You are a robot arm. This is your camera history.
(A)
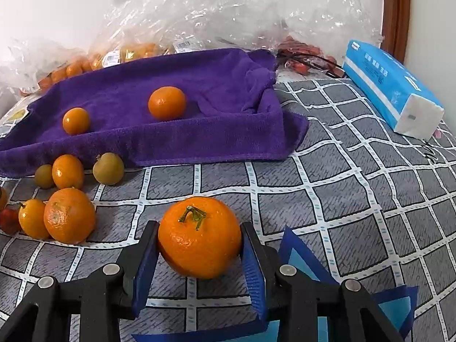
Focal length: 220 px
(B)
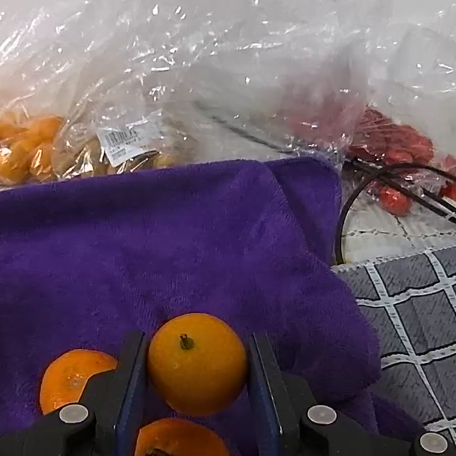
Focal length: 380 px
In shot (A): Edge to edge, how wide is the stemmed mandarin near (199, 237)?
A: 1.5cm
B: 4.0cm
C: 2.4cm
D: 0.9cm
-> B: 4.0cm
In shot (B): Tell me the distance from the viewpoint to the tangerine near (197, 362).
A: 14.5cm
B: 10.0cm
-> B: 10.0cm
